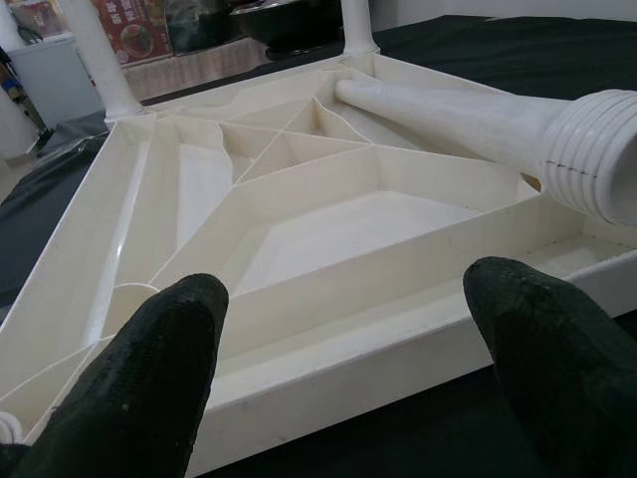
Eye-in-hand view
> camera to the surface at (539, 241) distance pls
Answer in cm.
20.6 centimeters.
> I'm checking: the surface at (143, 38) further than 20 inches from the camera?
Yep.
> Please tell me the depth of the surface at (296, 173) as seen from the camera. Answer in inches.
11.2 inches.
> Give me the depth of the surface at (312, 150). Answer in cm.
33.3 centimeters.
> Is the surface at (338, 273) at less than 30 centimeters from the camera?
Yep.
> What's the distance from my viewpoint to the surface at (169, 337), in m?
0.072 meters.
